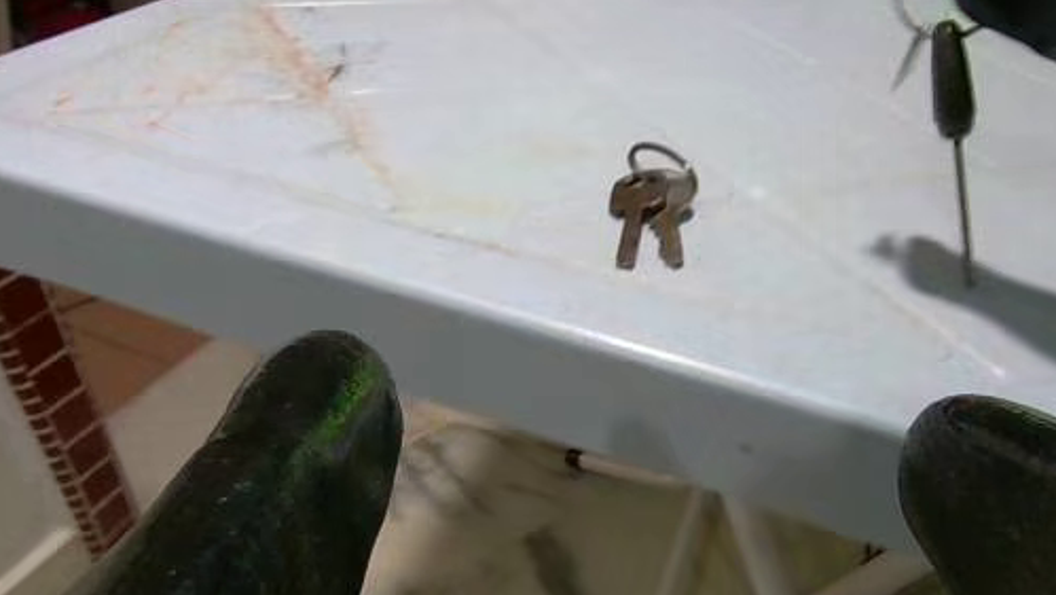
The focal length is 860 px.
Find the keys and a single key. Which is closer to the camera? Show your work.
Keys: pixel (654, 206), depth ≈ 28.6 cm
Single key: pixel (949, 77), depth ≈ 23.8 cm
Depths: 23.8 < 28.6
Answer: single key
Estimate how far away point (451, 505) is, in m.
1.06
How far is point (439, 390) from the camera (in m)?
0.26
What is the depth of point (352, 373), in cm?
9.1
